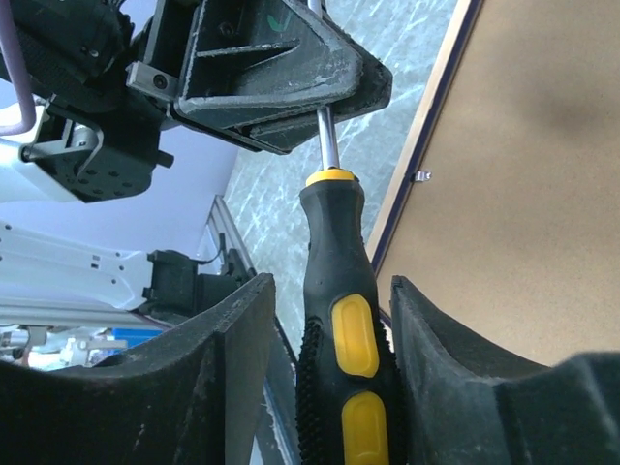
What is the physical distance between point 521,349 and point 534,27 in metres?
0.200

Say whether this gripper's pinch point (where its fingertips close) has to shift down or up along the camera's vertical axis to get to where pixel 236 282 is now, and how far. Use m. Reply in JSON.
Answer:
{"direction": "down", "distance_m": 0.055}

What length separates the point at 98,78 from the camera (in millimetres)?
246

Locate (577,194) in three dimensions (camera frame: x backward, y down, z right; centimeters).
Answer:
(-21.1, -2.0, 14.3)

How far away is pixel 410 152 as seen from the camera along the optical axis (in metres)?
0.328

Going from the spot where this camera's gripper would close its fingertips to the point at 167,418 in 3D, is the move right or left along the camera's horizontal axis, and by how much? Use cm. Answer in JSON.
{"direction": "left", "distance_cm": 2.8}

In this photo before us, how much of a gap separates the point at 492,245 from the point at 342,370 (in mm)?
183

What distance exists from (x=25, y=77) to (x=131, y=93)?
0.170 ft

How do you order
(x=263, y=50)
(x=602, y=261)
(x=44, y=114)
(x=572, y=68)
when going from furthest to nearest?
(x=44, y=114) → (x=572, y=68) → (x=602, y=261) → (x=263, y=50)

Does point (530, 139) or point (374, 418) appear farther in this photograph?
point (530, 139)

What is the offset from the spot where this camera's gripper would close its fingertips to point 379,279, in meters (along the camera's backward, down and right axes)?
(-0.201, 0.022, 0.051)

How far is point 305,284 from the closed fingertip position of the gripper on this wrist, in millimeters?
25

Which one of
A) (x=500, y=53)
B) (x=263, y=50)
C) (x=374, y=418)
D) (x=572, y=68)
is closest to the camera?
(x=374, y=418)

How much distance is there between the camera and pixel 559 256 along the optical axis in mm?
214

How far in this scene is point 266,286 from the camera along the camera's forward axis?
0.133m

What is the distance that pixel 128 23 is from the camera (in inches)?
9.64

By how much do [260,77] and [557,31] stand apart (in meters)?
0.193

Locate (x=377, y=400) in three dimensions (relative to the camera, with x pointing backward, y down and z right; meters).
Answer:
(-0.104, 0.042, 0.017)

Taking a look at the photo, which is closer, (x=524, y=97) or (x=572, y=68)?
(x=572, y=68)

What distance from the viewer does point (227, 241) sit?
0.742 m

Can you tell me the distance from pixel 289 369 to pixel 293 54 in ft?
1.253

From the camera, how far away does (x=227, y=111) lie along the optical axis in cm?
16.9

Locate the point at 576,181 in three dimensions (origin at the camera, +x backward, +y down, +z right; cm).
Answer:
(-21.3, -2.7, 14.4)

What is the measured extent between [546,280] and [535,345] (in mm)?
36

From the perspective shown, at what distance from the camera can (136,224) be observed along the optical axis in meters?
0.838

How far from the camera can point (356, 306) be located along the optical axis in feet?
0.376

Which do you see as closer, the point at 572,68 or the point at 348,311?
the point at 348,311
